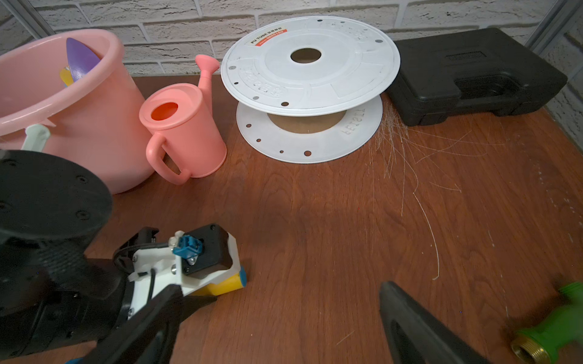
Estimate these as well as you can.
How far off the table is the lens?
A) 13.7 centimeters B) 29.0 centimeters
B
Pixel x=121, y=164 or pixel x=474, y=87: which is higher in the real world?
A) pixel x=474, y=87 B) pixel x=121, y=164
B
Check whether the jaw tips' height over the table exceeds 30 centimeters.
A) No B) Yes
A
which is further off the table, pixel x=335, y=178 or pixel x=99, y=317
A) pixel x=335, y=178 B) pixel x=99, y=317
B
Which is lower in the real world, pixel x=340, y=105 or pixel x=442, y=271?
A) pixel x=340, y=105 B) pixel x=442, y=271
B
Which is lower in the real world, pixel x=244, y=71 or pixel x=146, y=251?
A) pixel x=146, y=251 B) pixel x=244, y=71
B
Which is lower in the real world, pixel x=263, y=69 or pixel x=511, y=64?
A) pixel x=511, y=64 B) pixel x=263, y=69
A
